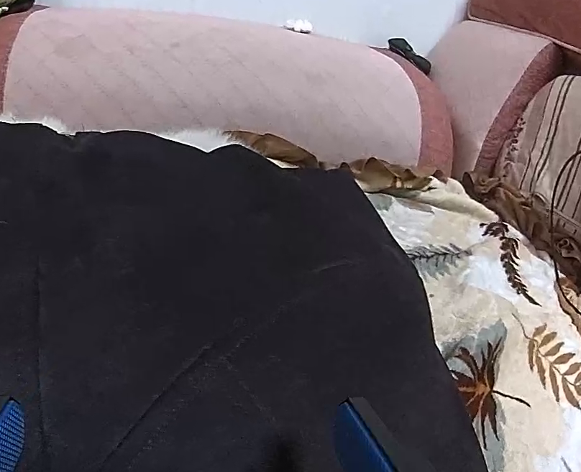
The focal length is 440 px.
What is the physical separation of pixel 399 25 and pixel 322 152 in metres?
0.50

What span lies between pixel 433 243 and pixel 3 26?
682mm

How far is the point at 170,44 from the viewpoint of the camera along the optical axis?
572mm

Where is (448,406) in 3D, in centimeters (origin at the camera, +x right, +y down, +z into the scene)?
(7.8, 7.6, 18.9)

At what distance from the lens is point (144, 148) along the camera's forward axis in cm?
25.0

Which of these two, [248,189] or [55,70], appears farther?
[55,70]

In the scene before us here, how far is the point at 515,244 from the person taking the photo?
0.58 metres

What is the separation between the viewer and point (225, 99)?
582 millimetres

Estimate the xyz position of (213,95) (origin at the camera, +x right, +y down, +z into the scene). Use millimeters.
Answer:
(-98, -193, 577)

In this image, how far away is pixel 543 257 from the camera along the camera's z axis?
589 mm

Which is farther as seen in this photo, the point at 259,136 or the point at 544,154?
the point at 544,154

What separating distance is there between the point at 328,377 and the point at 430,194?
1.815ft

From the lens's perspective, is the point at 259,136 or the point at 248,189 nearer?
the point at 248,189

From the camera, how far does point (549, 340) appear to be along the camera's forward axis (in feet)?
1.33

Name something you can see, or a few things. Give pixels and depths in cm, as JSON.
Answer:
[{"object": "pink bolster", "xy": [208, 79], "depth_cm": 57.7}]

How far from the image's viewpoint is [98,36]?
541mm

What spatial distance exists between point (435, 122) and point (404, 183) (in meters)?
0.17

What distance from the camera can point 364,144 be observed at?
65.5cm
